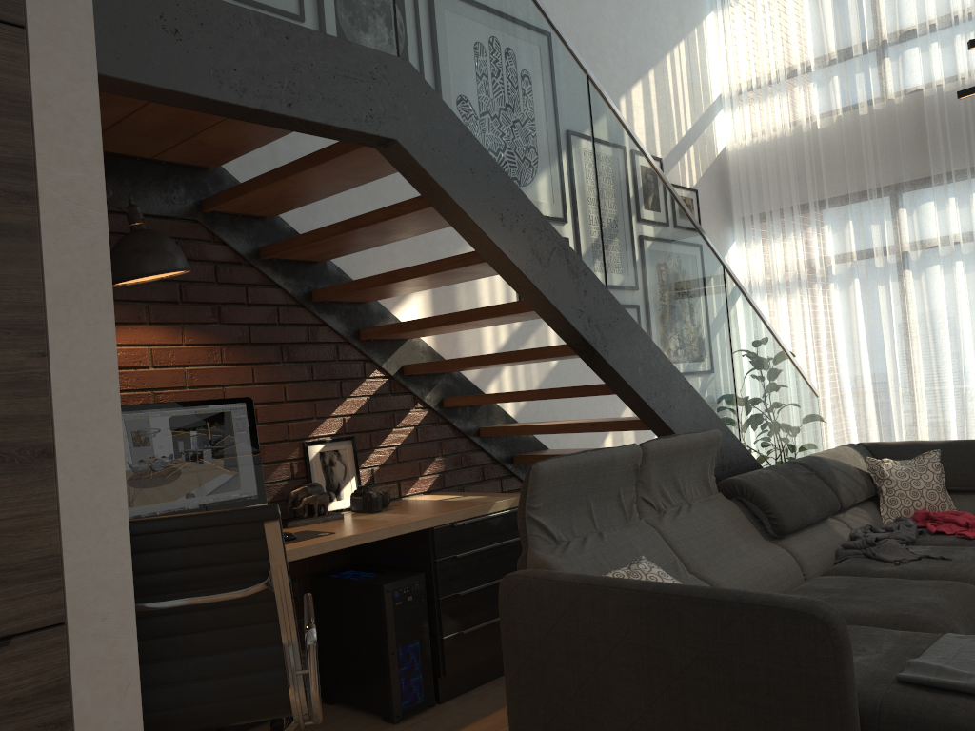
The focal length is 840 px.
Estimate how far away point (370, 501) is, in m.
3.635
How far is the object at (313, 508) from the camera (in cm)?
348.5
